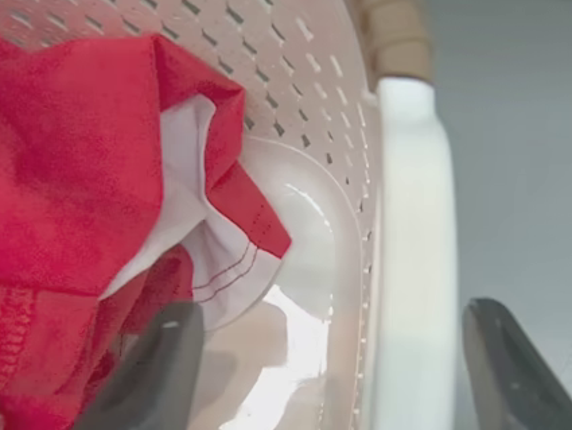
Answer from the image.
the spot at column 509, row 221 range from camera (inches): 10
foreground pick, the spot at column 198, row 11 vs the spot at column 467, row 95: spot at column 198, row 11
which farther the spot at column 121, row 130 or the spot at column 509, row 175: spot at column 509, row 175
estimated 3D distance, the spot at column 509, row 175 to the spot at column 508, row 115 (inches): 1
